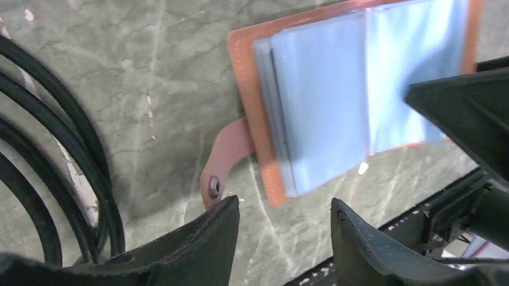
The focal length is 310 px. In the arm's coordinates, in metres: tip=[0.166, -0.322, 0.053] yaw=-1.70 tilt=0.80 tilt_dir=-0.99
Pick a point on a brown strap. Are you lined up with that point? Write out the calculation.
Brown strap: at (233, 143)
Going straight down, the gripper lands at: (244, 175)
Error right in the image ≈ -0.006 m
Error up in the image ≈ 0.021 m
Image right, in the arm's axes = (cos(yaw), sin(yaw)) = (cos(-1.70), sin(-1.70)) = (-0.129, -0.992)
Image up, in the arm's axes = (-sin(yaw), cos(yaw)) = (0.992, -0.129)
Move = error right × image right + error up × image up = -0.006 × (-0.129, -0.992) + 0.021 × (0.992, -0.129) = (0.022, 0.003) m
New position = tip + move = (0.166, -0.322) + (0.022, 0.003) = (0.188, -0.319) m
Length of the move = √(0.022² + 0.003²) = 0.022 m
Lined up (within 0.02 m)? 0.022 ≥ 0.02, so no
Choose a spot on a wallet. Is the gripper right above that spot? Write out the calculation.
Wallet: at (330, 61)
Going straight down, the gripper lands at: (244, 175)
Error right in the image ≈ 0.046 m
Error up in the image ≈ 0.062 m
Image right, in the arm's axes = (cos(yaw), sin(yaw)) = (cos(-1.70), sin(-1.70)) = (-0.129, -0.992)
Image up, in the arm's axes = (-sin(yaw), cos(yaw)) = (0.992, -0.129)
Move = error right × image right + error up × image up = 0.046 × (-0.129, -0.992) + 0.062 × (0.992, -0.129) = (0.056, -0.054) m
New position = tip + move = (0.166, -0.322) + (0.056, -0.054) = (0.222, -0.376) m
Length of the move = √(0.056² + (-0.054)²) = 0.078 m
Lined up (within 0.02 m)? 0.078 ≥ 0.02, so no
